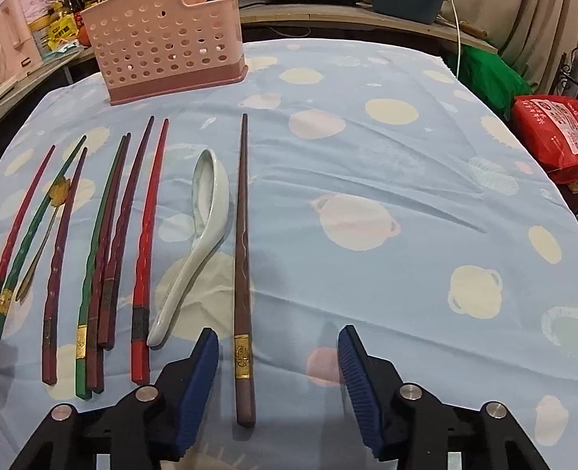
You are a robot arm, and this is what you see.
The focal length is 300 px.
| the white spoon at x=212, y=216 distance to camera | 162 mm |
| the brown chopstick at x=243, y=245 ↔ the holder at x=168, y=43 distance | 275 mm |
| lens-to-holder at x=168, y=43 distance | 273 mm |
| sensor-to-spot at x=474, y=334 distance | 126 mm |
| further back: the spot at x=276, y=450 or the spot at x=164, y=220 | the spot at x=164, y=220 |
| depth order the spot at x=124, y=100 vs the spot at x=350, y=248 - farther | the spot at x=124, y=100 |
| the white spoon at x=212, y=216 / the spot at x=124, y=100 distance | 287 mm |
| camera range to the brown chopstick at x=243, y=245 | 164 mm |
